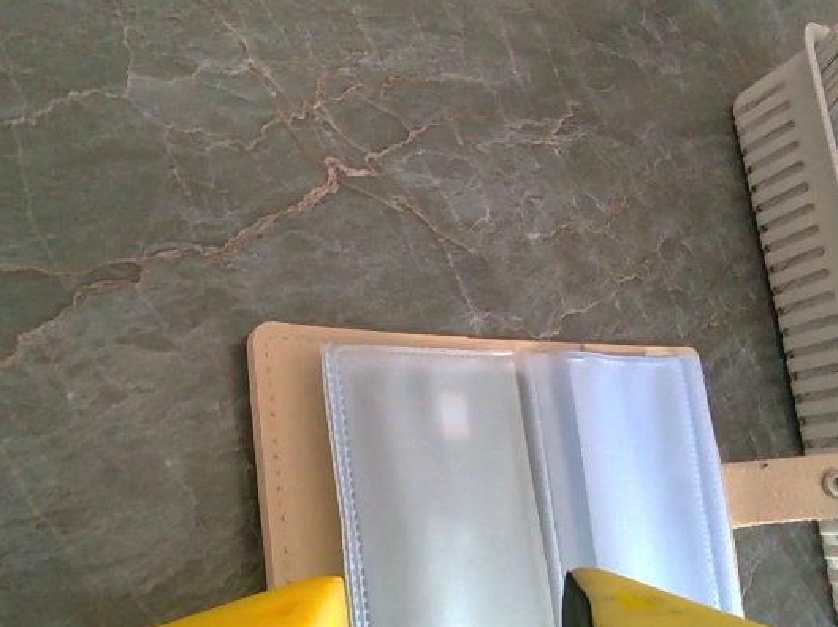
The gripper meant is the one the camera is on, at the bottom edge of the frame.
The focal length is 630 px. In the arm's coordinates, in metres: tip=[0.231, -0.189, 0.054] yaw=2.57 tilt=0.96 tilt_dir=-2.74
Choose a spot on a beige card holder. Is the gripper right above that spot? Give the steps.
Beige card holder: pixel (287, 467)
Going straight down, the gripper lands at: (345, 595)
Error right in the picture ≈ -0.012 m
Error up in the picture ≈ 0.023 m
Picture right, in the arm's axes = (cos(yaw), sin(yaw)) = (cos(2.57), sin(2.57)) = (-0.841, 0.541)
Picture up, in the arm's axes = (-sin(yaw), cos(yaw)) = (-0.541, -0.841)
Move = error right × picture right + error up × picture up = -0.012 × (-0.841, 0.541) + 0.023 × (-0.541, -0.841) = (-0.002, -0.026) m
Target = tip + move = (0.231, -0.189) + (-0.002, -0.026) = (0.229, -0.215) m
Distance to move = √((-0.002)² + (-0.026)²) = 0.026 m
Lined up (within 0.02 m)? 0.026 ≥ 0.02, so no
